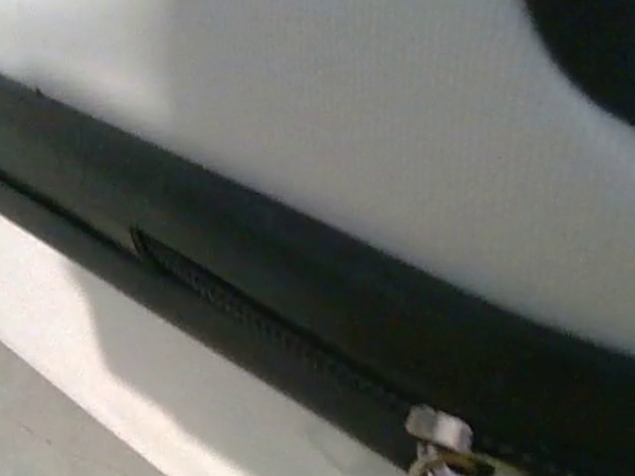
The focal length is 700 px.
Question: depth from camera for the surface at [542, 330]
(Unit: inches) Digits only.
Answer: 2.8

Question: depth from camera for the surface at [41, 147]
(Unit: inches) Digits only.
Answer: 4.1

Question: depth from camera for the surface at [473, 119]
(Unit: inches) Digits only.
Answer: 2.6

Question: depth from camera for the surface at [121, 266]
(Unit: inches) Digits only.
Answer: 4.3

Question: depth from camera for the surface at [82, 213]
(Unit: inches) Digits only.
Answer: 4.2

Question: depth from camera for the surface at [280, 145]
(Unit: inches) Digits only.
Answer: 3.2

